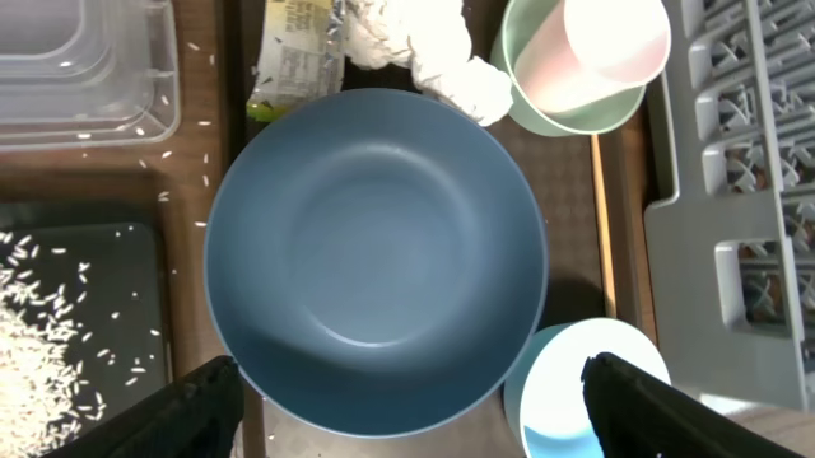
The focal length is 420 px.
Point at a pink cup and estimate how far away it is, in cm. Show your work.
Location: (595, 51)
Opposite edges: (518, 56), (667, 56)
Apparent size = 667 − 518 = 149 px
Real size ≈ 9.1 cm
Depth = focal length × real size ÷ apparent size = 420 × 9.1 ÷ 149 = 25.7 cm
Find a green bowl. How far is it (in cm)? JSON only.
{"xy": [601, 116], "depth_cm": 29.8}
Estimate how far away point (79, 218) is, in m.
0.246
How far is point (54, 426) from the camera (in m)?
0.233
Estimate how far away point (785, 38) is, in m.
0.312
